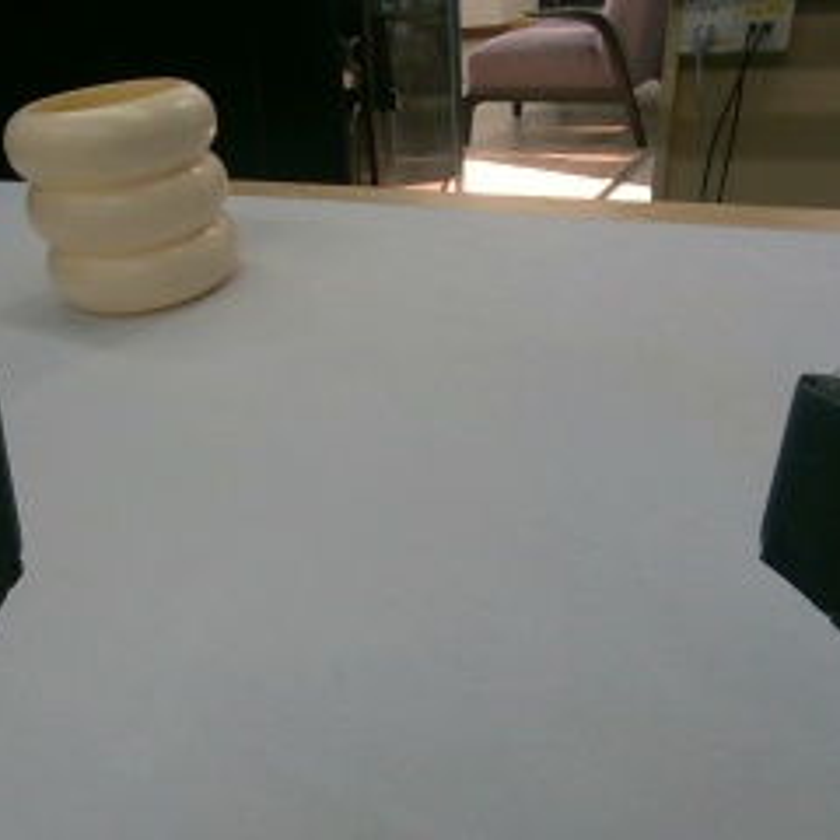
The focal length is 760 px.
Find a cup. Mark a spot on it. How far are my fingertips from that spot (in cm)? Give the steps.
Where the fingertips would meet: at (395, 464), depth ≈ 11.2 cm
Cup: at (124, 194), depth ≈ 35.6 cm
Forward = object depth − fingertip depth = 35.6 − 11.2 = 24.4 cm
Right of the fingertips ≈ -10.8 cm
Down from the fingertips ≈ -11.2 cm
Total distance = √(forward² + right² + down²) = √(24.4² + (-10.8)² + (-11.2)²) = 28.9 cm
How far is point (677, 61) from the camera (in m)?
1.37
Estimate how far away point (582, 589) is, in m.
0.19
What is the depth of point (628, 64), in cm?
319.2
